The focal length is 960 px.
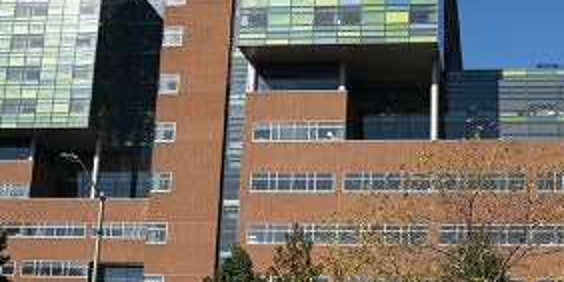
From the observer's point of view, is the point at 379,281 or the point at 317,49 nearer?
the point at 379,281

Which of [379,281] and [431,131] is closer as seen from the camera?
[379,281]

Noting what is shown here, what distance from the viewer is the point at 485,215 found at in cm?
4537

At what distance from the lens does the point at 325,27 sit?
2927 inches

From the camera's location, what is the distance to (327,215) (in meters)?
69.4

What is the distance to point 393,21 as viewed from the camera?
7308cm

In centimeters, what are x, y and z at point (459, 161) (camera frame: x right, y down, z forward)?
(748, 84, 4000)

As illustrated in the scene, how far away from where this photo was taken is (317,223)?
69.6 metres

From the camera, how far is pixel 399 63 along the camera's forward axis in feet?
252

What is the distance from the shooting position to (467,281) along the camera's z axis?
3116 centimetres

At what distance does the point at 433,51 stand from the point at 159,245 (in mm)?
27693

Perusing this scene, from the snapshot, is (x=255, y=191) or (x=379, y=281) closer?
(x=379, y=281)

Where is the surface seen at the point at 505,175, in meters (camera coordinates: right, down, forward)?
(9.10, 1.39, 38.41)

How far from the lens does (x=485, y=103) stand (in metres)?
78.5

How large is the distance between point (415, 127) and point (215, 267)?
20.0 m

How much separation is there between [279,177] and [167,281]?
14.3 meters

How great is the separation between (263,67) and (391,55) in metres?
10.8

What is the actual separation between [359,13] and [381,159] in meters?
11.7

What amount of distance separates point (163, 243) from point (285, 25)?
20.8 m

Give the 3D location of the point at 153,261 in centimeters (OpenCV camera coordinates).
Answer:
(-1047, 986, 8045)

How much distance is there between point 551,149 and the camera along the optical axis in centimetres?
6410
